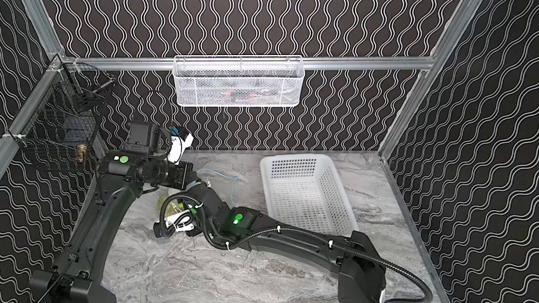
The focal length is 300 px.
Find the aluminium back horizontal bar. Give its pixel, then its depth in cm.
(67, 62), 92.7 cm
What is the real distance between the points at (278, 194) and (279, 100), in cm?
34.6
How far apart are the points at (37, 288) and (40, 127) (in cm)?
64.1
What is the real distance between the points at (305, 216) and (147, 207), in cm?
56.3
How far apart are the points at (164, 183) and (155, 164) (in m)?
0.054
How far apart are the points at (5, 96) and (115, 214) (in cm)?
50.0
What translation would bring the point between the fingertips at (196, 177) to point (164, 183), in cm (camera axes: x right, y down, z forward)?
-6.0, 1.6, -11.2
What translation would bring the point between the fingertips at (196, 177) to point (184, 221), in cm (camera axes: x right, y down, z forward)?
-1.8, 10.6, -8.7
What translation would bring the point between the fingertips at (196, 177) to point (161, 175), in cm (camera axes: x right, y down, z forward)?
-6.2, -0.3, -13.5
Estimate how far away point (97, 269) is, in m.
0.500
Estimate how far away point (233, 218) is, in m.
0.618
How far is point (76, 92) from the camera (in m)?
0.995
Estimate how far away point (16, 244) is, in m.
0.760
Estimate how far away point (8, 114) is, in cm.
73.6
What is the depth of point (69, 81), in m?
0.958
